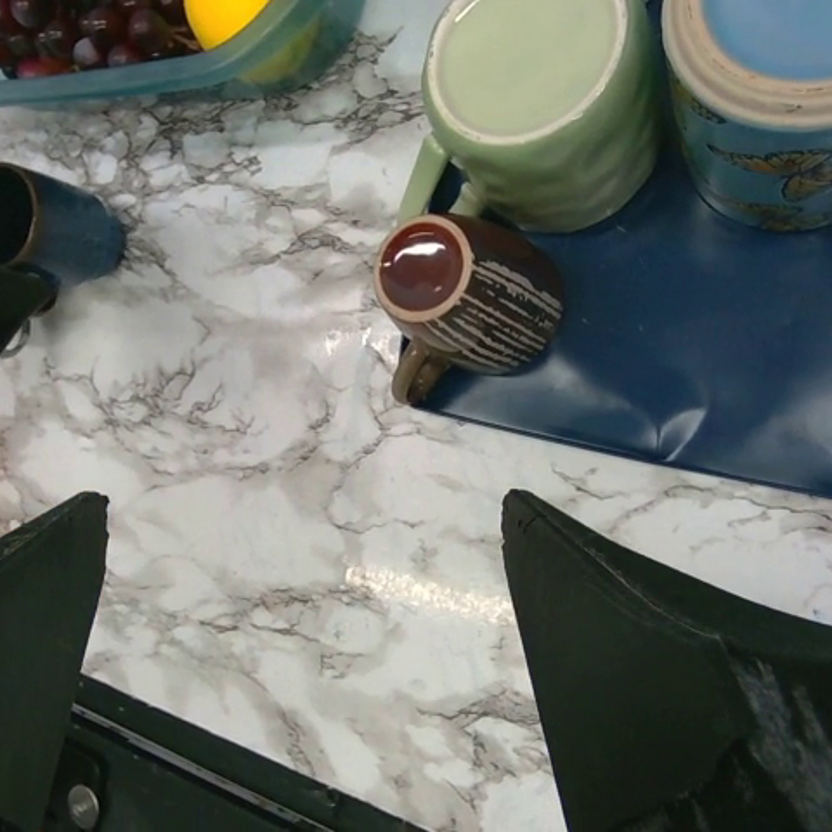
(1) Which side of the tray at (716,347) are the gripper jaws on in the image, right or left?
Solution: left
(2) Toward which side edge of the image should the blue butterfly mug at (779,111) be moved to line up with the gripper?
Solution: left
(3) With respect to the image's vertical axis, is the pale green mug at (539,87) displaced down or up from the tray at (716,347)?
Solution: up
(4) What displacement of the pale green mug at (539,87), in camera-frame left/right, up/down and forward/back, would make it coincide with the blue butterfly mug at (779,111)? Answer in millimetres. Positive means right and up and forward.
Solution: [50, -33, -53]
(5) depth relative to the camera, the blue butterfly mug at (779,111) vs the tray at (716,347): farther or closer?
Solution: closer
